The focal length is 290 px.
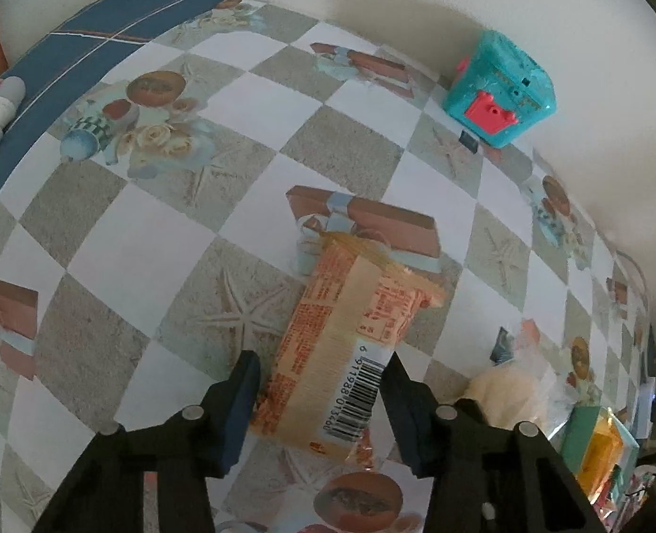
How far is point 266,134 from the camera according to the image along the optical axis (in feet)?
0.541

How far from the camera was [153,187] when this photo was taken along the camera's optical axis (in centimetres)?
13.6

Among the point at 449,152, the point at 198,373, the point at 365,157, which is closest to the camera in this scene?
the point at 198,373

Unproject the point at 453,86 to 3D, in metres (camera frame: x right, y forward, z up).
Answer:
(0.114, 0.208, 0.163)

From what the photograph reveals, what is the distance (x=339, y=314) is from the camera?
0.110 metres

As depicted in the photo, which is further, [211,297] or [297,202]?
[297,202]

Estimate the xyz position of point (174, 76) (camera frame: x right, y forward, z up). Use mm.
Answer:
(-114, 163, 147)

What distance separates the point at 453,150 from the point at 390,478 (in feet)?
0.773

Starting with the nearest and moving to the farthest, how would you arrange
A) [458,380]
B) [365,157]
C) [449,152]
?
[458,380], [365,157], [449,152]

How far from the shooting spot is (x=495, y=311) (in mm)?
171

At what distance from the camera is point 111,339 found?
0.108 metres

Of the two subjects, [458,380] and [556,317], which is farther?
[556,317]

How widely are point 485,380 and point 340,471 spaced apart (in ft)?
0.311

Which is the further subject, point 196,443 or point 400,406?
point 400,406

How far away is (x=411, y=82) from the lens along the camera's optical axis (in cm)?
22.8

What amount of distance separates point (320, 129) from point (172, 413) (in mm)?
185

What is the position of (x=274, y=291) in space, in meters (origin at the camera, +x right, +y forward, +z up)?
(-0.026, 0.138, -0.012)

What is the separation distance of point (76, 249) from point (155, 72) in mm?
152

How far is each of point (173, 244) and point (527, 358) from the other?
24.0cm

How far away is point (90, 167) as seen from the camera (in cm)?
12.8

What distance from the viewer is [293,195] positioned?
156mm

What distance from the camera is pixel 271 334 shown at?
0.432 feet

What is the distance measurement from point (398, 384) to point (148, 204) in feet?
0.487
